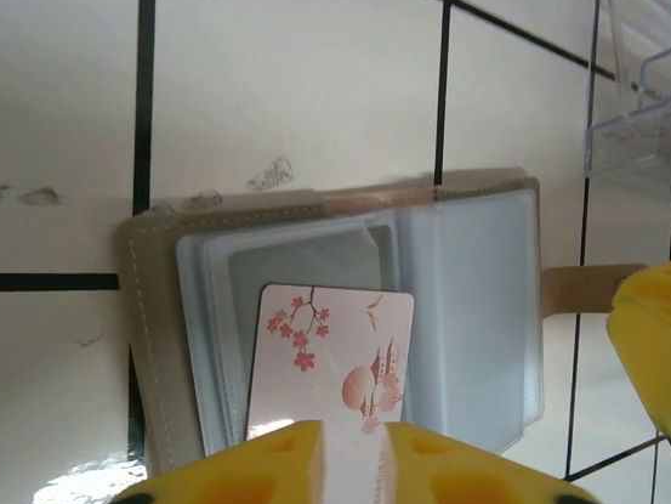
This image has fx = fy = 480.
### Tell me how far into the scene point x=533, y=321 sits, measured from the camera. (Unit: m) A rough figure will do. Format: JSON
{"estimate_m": 0.19}

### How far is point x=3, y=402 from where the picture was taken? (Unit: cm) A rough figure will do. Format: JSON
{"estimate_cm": 10}

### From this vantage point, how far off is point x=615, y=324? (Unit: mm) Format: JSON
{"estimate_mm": 150}

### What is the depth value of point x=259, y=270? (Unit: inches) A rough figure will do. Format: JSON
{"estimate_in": 5}

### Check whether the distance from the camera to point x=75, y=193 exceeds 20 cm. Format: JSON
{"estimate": false}

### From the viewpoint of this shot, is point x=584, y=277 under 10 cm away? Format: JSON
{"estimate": false}

